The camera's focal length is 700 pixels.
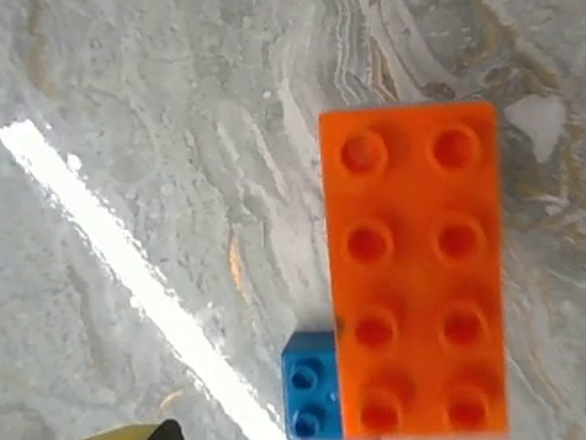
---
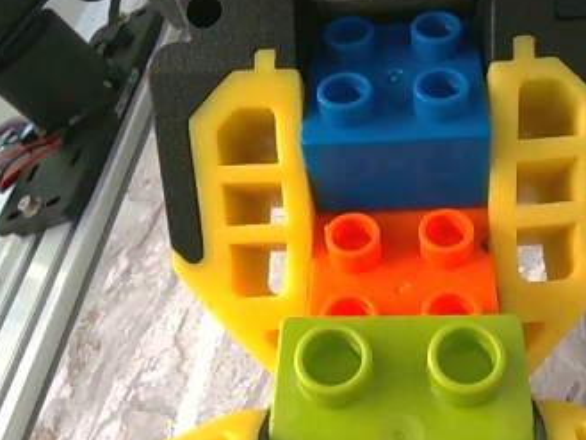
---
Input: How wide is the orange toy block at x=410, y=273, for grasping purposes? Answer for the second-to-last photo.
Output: The width of the orange toy block at x=410, y=273 is 0.031 meters.
